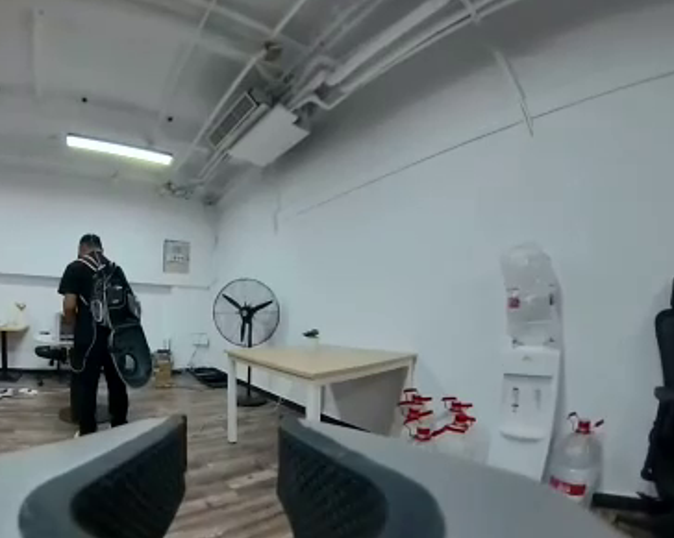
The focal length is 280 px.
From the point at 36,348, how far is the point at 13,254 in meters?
1.346

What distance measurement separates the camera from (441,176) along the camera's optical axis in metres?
1.958

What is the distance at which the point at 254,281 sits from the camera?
289.5 cm

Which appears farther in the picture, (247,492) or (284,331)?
(284,331)

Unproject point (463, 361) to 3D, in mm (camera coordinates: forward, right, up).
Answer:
(1746, 811, -554)

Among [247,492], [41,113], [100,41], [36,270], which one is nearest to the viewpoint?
[247,492]

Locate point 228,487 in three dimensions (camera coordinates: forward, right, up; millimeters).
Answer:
(1229, -516, -1235)

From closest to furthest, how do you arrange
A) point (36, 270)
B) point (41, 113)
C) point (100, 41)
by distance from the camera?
point (100, 41), point (41, 113), point (36, 270)

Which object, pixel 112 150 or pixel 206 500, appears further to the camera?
pixel 112 150

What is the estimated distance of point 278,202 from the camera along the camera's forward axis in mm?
3208

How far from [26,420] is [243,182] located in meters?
3.860

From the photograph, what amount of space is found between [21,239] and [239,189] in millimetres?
3240

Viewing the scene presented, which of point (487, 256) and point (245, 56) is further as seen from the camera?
point (245, 56)

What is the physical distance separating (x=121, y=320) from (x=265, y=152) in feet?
7.574

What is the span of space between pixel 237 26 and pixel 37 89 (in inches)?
83.47

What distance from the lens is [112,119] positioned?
7.447 feet

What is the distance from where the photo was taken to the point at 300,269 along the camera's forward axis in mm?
2844

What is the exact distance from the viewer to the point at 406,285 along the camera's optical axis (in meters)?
2.079

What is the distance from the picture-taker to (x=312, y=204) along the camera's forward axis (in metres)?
2.818

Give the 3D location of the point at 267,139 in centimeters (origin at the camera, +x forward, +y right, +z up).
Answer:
(266.5, -64.0, 133.4)

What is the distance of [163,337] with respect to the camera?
353.1 centimetres

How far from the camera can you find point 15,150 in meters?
1.840

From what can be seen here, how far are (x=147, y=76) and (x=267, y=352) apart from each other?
2860mm
